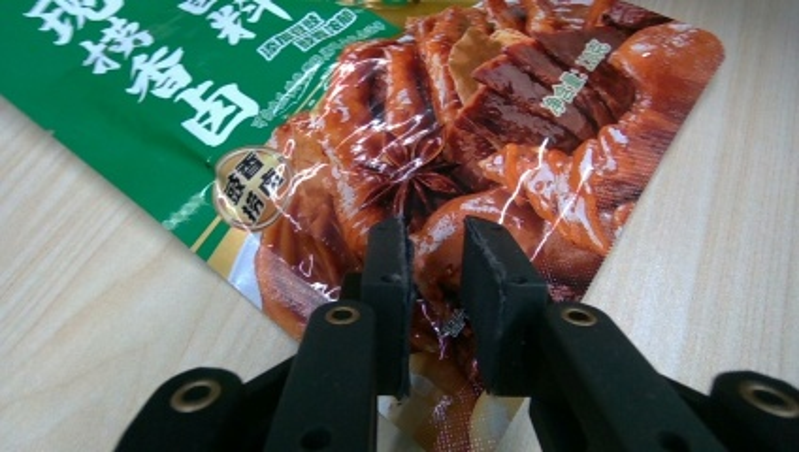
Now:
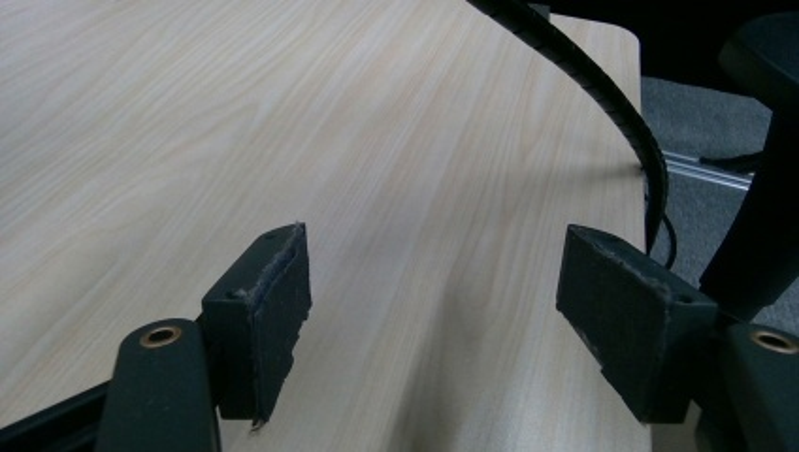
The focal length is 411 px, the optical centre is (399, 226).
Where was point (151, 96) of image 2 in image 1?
[60, 159]
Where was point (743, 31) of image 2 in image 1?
out of view
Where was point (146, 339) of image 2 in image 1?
on the gripper
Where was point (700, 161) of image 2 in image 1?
out of view
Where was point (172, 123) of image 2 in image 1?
[89, 233]
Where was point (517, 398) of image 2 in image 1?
out of view
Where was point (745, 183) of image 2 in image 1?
out of view
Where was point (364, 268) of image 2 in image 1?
out of view
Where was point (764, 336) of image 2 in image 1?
on the gripper
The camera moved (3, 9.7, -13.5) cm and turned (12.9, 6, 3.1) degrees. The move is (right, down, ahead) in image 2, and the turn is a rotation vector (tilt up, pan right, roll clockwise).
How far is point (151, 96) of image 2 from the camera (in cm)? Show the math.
Match in image 1: (60, 159)
Lens distortion: small
With the camera's turn undone = (60, 159) rotated by (-12.9, -6, -3.1) degrees = (-18, 272)
Disparity in y = 272 - 96 = 176 px
Pixels from centre = 272 - 226 = 46 px
Depth = (focal length * move down - pixels from centre * move ahead) / disparity = (411 * 9.7 - 46 * (-13.5)) / 176 = (3986.7 - (-621)) / 176 = 4607.7 / 176 = 26.2 cm
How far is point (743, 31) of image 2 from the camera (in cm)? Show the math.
Match in image 1: out of view, so can't triangulate
Estimated depth ≈ 24.1 cm
